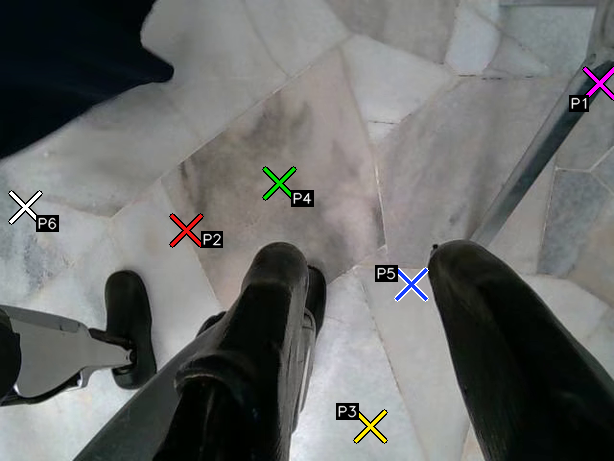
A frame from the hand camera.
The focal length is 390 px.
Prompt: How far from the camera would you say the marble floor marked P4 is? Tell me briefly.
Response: About 64.1 centimeters.

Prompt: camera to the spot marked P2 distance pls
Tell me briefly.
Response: Around 65.1 centimeters.

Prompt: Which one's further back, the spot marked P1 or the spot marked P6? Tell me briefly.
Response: The spot marked P6 sits farther back.

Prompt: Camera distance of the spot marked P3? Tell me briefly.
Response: Depth: 62.8 centimeters.

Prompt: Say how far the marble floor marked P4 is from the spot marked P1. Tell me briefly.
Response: Best guess: 42.9 centimeters.

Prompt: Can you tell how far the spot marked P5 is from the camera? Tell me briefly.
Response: Depth: 62.4 centimeters.

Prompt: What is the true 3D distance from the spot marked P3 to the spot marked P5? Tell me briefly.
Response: Best guess: 24.2 centimeters.

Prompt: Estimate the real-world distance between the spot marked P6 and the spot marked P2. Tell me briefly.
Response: About 29.7 centimeters apart.

